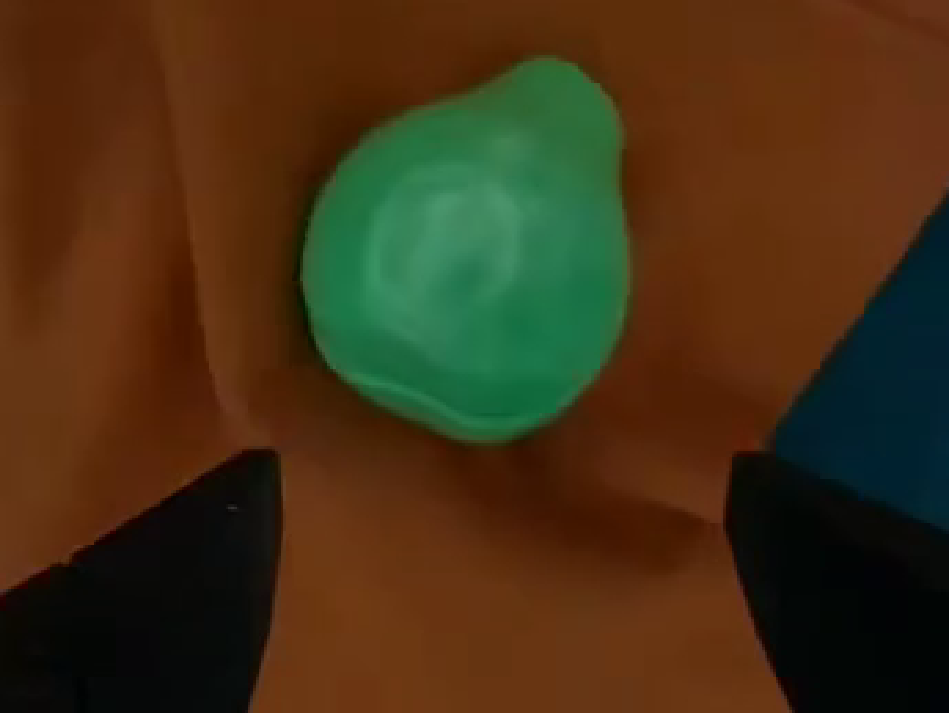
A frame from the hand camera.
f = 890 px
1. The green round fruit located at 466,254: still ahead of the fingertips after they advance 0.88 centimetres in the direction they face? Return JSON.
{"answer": true}
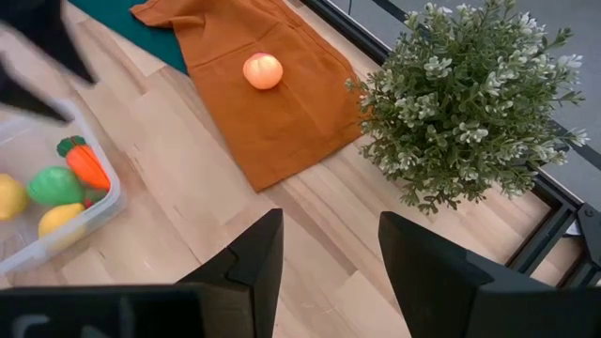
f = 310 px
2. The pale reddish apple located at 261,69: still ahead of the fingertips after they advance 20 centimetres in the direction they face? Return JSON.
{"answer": true}
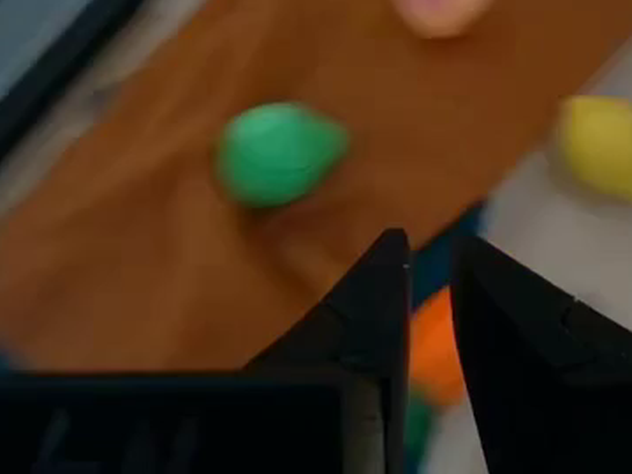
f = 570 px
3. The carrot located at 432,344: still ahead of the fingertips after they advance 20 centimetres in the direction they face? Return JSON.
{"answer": false}
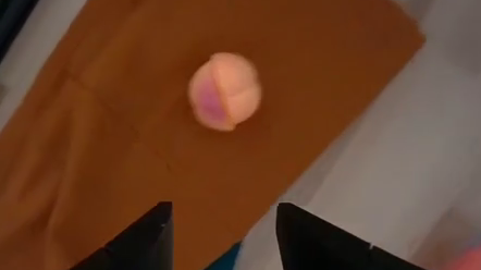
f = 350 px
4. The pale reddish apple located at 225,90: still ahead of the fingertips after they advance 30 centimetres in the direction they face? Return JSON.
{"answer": false}
